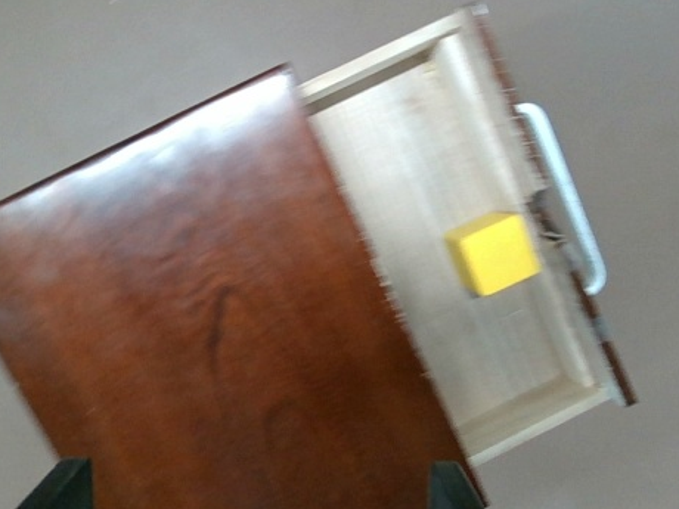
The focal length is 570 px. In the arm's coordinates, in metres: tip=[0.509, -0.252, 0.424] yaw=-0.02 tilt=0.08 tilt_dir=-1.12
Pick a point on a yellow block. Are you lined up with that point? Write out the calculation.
Yellow block: at (492, 251)
Spot straight below the gripper: (271, 300)
Error right in the image: about 0.167 m
Error up in the image: about 0.022 m
Image right, in the arm's axes = (cos(yaw), sin(yaw)) = (cos(-0.02), sin(-0.02)) = (1.000, -0.020)
Image up, in the arm's axes = (-sin(yaw), cos(yaw)) = (0.020, 1.000)
Move = error right * image right + error up * image up = 0.167 * (1.000, -0.020) + 0.022 * (0.020, 1.000) = (0.167, 0.019) m
New position = tip + move = (0.509, -0.252) + (0.167, 0.019) = (0.676, -0.233) m
Length of the move = sqrt(0.167^2 + 0.019^2) = 0.168 m
Lined up (within 0.02 m)? 0.168 >= 0.02, so no
